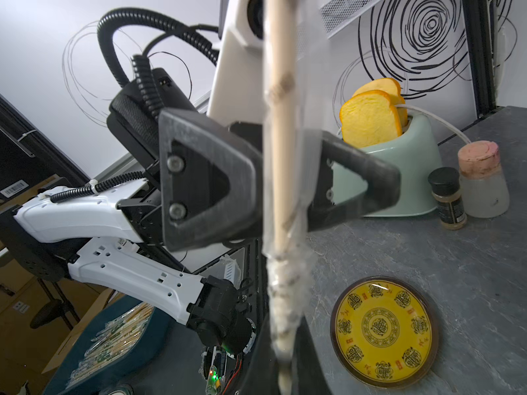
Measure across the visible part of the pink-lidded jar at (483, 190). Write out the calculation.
Real span ≈ 12.2 cm
Opposite edges: (473, 142), (490, 217)
Span in pixels = √((490 - 473)² + (217 - 142)²) = 77 px
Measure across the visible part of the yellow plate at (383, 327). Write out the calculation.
Real span ≈ 14.8 cm
Opposite edges: (330, 332), (438, 332)
Span in pixels = 438 - 330 = 108 px
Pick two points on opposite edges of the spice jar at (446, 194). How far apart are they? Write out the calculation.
Real span ≈ 10.8 cm
Opposite edges: (441, 167), (453, 229)
Span in pixels = √((453 - 441)² + (229 - 167)²) = 63 px
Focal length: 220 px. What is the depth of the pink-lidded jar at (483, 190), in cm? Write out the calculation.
Distance = focal length · real span / span in pixels = 220 · 12.2 / 77 = 34.9 cm
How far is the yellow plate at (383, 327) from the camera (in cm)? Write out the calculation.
Distance = focal length · real span / span in pixels = 220 · 14.8 / 108 = 30.1 cm
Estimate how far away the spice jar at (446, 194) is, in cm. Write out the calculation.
Distance = focal length · real span / span in pixels = 220 · 10.8 / 63 = 37.7 cm
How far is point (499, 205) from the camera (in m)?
0.35
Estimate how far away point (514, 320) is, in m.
0.27
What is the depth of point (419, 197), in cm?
40.2
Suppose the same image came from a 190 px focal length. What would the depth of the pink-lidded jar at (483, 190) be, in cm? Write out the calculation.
Distance = focal length · real span / span in pixels = 190 · 12.2 / 77 = 30.1 cm
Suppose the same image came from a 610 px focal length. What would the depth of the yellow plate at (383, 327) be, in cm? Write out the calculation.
Distance = focal length · real span / span in pixels = 610 · 14.8 / 108 = 83.6 cm
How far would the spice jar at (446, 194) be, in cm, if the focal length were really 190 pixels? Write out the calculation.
Distance = focal length · real span / span in pixels = 190 · 10.8 / 63 = 32.6 cm
